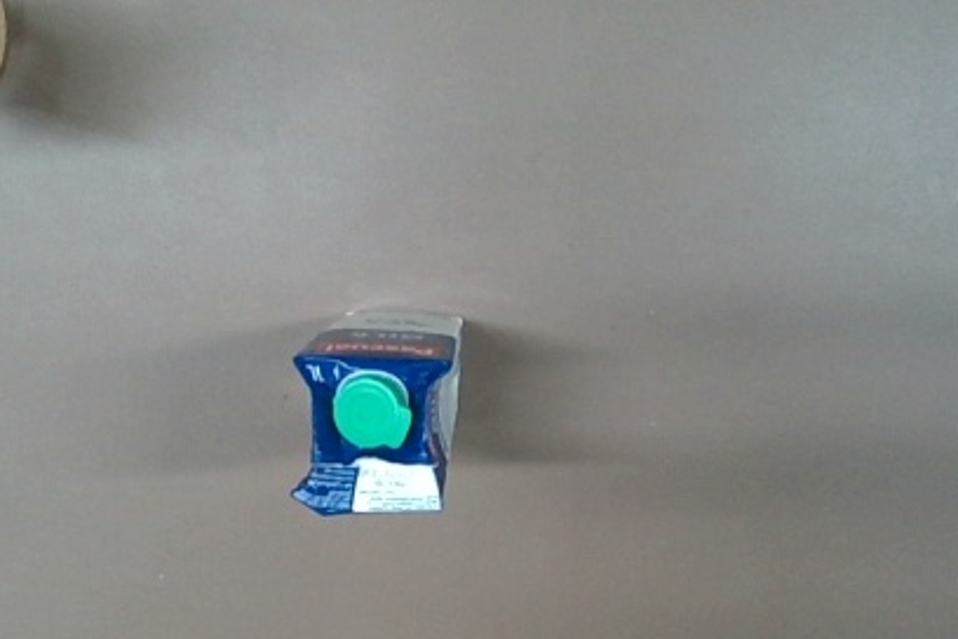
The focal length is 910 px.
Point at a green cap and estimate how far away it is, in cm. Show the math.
Pixel: (369, 409)
Endpoints: (334, 411), (412, 411)
Size in pixels = 412 - 334 = 78 px
Actual size ≈ 3.4 cm
Depth = focal length × actual size / size in pixels = 910 × 3.4 / 78 = 39.7 cm
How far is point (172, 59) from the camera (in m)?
0.555
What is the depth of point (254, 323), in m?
0.589
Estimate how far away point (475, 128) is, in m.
0.558
